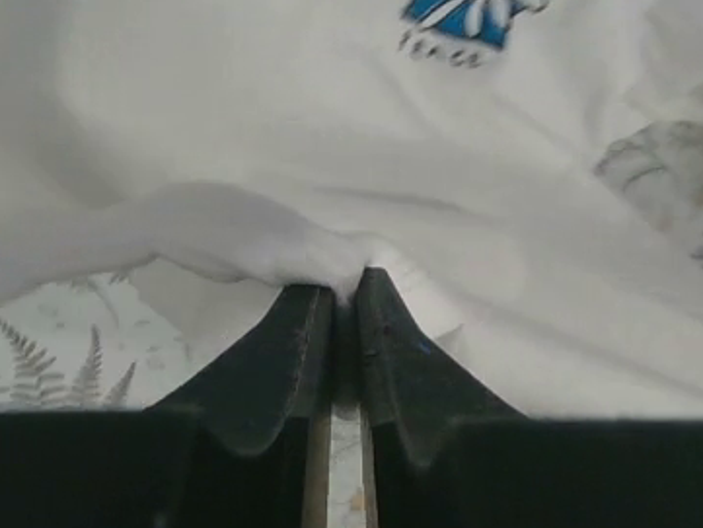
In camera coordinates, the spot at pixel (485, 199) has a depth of 399 millimeters.
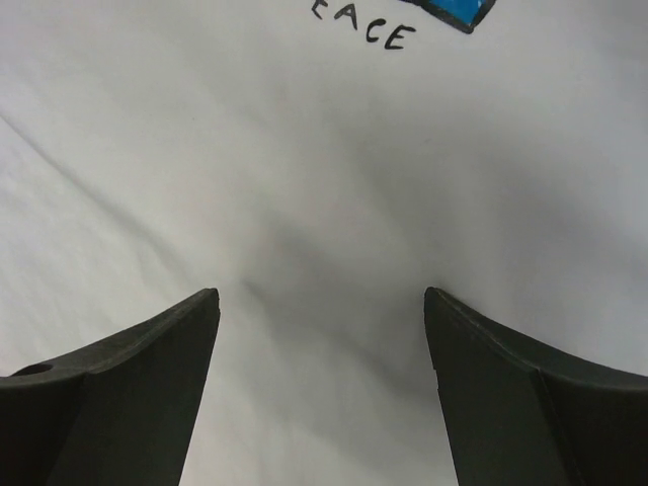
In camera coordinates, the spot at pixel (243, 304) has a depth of 184 millimeters.
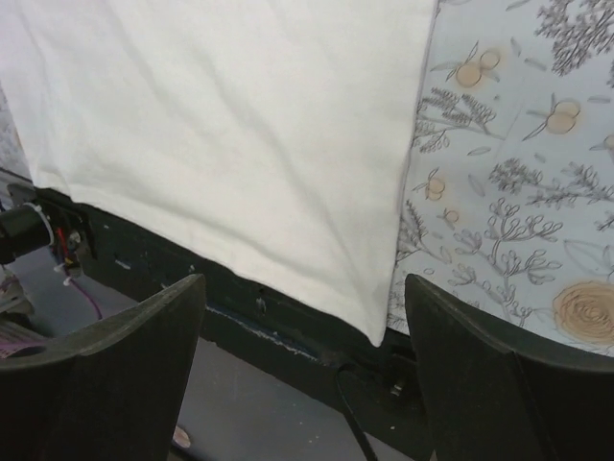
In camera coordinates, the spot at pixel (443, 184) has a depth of 213 millimeters.
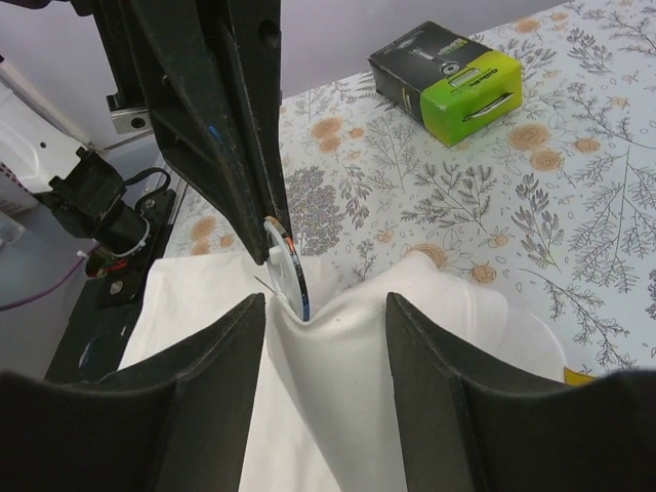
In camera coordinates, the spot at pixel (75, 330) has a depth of 510 millimeters.
